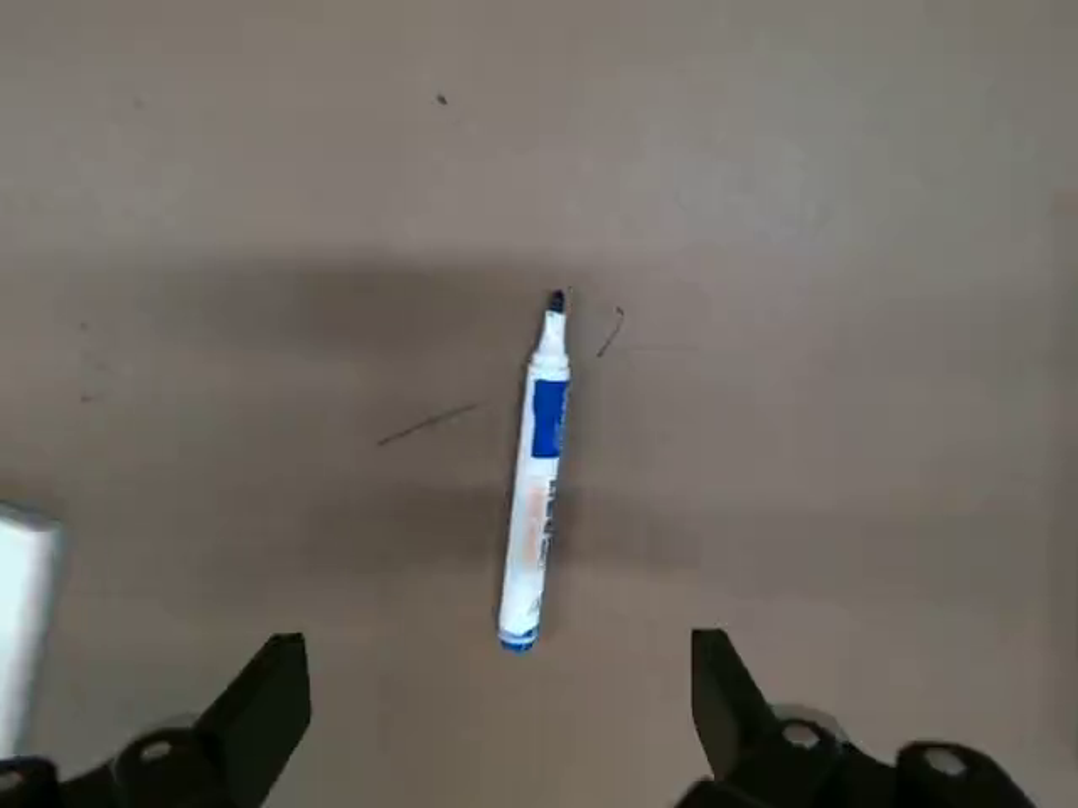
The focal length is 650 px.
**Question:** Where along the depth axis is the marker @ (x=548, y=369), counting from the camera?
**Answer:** 22.6 cm

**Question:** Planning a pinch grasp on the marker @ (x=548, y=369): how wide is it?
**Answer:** 1.5 cm

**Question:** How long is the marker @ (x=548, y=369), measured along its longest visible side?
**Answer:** 13.6 cm

